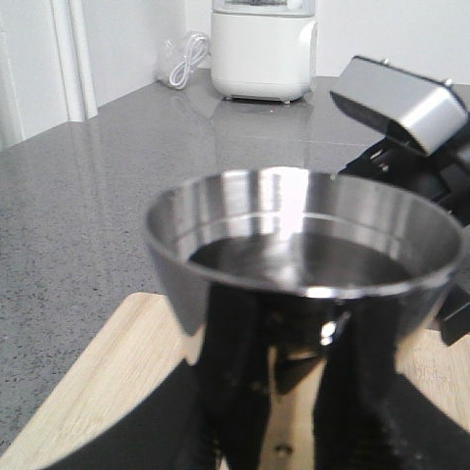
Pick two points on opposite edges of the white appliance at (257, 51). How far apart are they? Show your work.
Physical size: about 19.9 cm
Edges: (211, 51), (314, 51)
Apparent size = 314 - 211 = 103 px
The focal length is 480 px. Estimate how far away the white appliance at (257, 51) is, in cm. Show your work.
Depth = focal length * physical size / apparent size = 480 * 19.9 / 103 = 92.7 cm
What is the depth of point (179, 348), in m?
0.295
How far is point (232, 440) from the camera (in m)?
0.083
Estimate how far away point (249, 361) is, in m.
0.070
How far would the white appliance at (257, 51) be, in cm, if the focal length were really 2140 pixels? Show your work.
Depth = focal length * physical size / apparent size = 2140 * 19.9 / 103 = 413.5 cm
